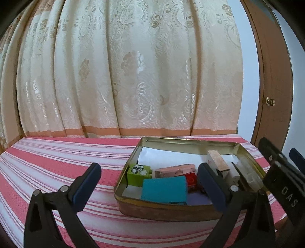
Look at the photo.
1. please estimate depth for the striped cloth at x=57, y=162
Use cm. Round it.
26 centimeters
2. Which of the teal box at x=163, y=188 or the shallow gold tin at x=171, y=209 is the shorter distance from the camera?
the shallow gold tin
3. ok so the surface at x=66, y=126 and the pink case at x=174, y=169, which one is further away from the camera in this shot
the surface at x=66, y=126
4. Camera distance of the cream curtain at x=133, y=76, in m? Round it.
0.35 meters
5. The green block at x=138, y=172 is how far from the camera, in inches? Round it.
8 inches
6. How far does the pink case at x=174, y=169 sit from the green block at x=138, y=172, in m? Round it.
0.07 meters
